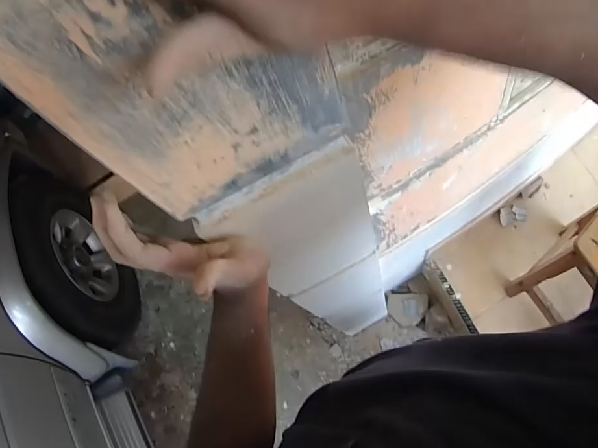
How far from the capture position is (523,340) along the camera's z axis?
254 millimetres

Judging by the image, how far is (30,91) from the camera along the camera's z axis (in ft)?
0.51

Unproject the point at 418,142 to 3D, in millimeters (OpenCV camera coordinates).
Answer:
(177, -115, 561)

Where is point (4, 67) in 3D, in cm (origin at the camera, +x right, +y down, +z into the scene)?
(-13.8, -7.0, 13.8)

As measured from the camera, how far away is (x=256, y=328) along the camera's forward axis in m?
0.38

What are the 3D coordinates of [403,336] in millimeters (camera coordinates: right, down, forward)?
(407, 436, 1456)

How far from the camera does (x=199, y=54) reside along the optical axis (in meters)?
0.15

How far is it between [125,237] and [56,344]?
985 mm

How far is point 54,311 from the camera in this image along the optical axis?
1024 millimetres

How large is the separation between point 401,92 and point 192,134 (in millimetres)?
287

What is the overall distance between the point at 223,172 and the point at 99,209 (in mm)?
102

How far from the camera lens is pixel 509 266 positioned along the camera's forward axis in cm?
121.3

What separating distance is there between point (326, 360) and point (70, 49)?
150.0 cm

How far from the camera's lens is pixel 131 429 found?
1172 mm

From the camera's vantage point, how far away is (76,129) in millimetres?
191

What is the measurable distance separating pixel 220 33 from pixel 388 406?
30.2cm

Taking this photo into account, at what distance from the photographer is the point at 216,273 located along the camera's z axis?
277 millimetres
